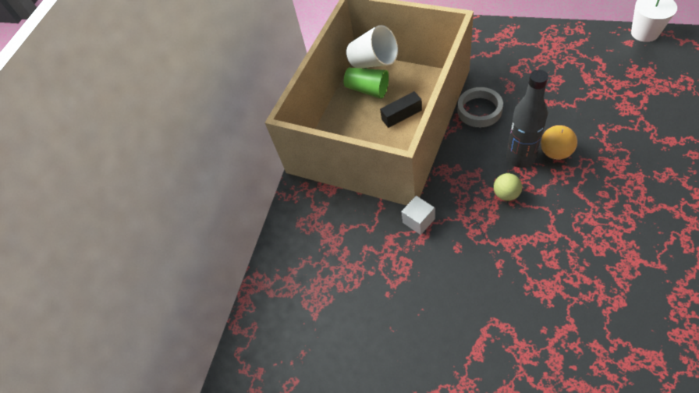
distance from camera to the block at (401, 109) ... 1143 millimetres.
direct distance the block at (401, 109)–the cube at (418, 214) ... 274 millimetres.
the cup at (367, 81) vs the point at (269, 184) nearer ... The cup at (367, 81).
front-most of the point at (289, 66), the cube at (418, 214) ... The cube at (418, 214).
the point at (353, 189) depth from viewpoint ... 1087 millimetres.
